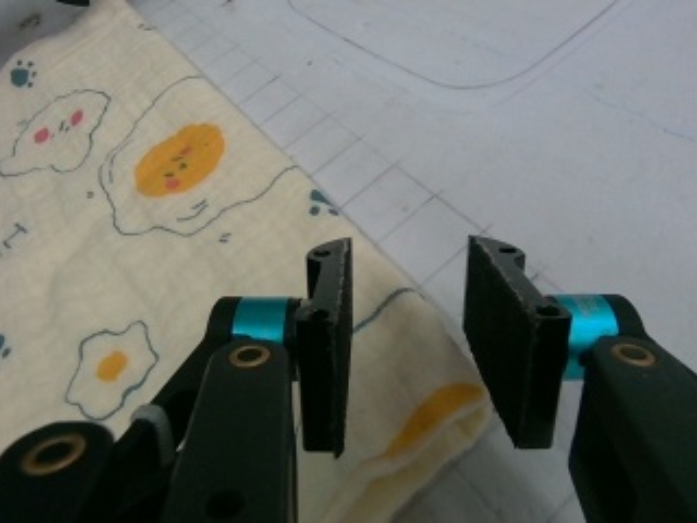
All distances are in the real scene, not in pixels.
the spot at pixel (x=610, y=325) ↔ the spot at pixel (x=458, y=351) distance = 3 centimetres
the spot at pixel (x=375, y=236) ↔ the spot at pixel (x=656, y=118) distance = 9 centimetres
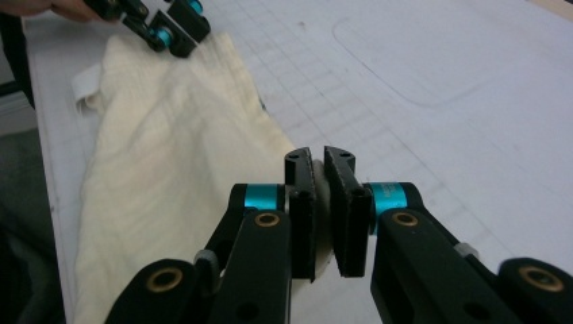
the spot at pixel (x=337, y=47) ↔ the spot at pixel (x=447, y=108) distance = 12 centimetres
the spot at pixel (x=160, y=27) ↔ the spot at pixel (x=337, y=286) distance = 25 centimetres
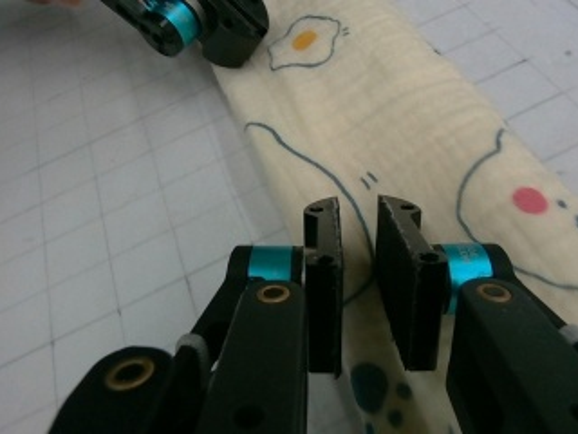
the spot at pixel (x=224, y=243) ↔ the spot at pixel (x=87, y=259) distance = 5 centimetres
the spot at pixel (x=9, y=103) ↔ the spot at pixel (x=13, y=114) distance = 1 centimetre
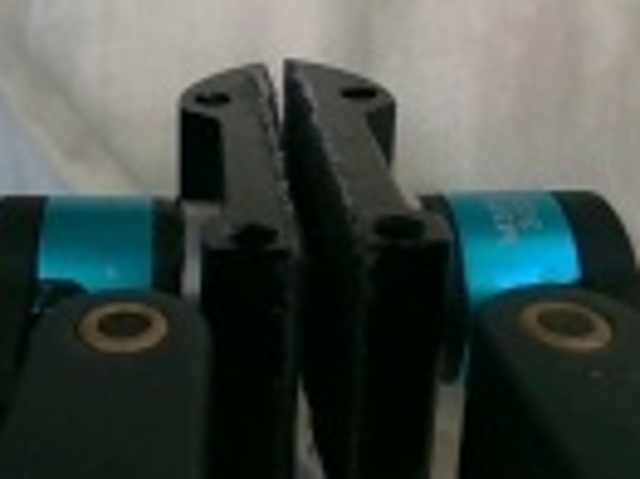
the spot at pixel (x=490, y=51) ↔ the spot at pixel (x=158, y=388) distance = 8 centimetres
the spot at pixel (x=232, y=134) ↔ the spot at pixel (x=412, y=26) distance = 5 centimetres
